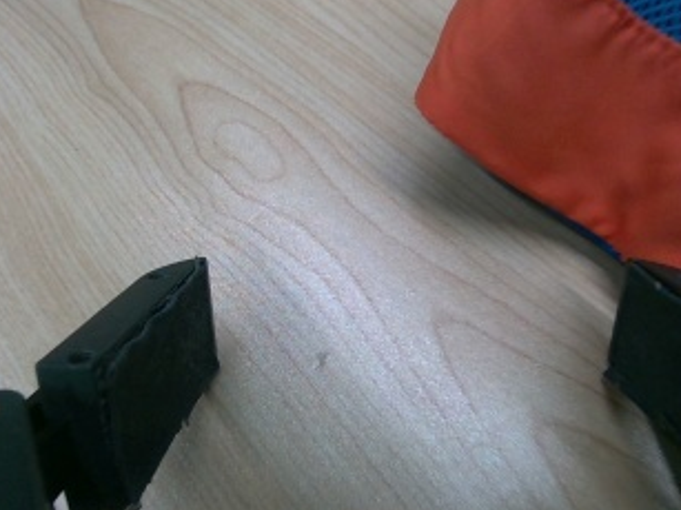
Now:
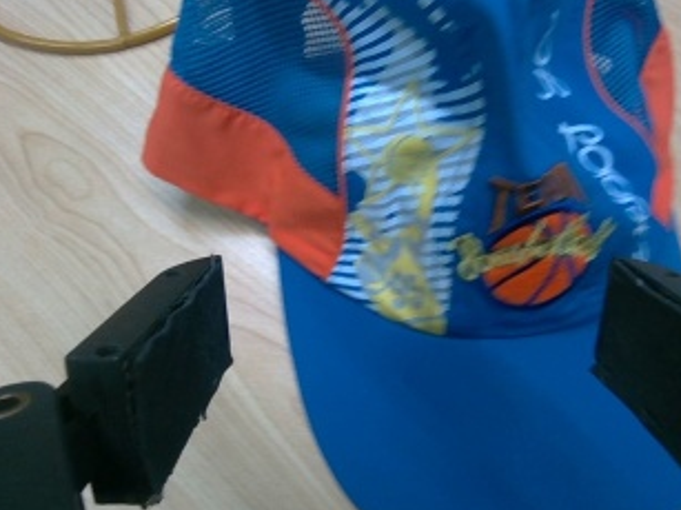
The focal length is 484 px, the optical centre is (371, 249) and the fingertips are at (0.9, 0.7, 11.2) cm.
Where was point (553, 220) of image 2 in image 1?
out of view
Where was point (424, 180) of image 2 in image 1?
out of view
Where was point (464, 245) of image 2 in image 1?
out of view
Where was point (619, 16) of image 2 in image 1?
out of view
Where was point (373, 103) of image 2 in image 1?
out of view
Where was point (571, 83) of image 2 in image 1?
out of view
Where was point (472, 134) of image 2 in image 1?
out of view
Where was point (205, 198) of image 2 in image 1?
[508, 184]
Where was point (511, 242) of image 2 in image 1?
out of view
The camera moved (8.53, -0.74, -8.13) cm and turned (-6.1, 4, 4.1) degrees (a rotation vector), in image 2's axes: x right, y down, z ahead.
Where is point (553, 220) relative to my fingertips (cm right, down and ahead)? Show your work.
In image 1: out of view, so can't triangulate
Depth by eye ~ 12.2 cm
Right of the camera = (x - centre x) * depth / focal length = (553 - 371) * 12.2 / 484 = 4.6 cm
Down from the camera = (y - centre y) * depth / focal length = (220 - 249) * 12.2 / 484 = -0.7 cm
From the fingertips = (right, down, depth) - fingertips = (4.6, -0.7, 12.2) - (0.9, 0.7, 11.2) = (3.7, -1.4, 1.0) cm
Between the fingers? maybe
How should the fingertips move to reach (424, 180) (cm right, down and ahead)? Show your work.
In image 1: out of view, so can't triangulate
Depth by eye ~ 13.4 cm
Right of the camera = (x - centre x) * depth / focal length = (424 - 371) * 13.4 / 484 = 1.5 cm
Down from the camera = (y - centre y) * depth / focal length = (180 - 249) * 13.4 / 484 = -1.9 cm
From the fingertips = (right, down, depth) - fingertips = (1.5, -1.9, 13.4) - (0.9, 0.7, 11.2) = (0.6, -2.6, 2.2) cm
Between the fingers? no
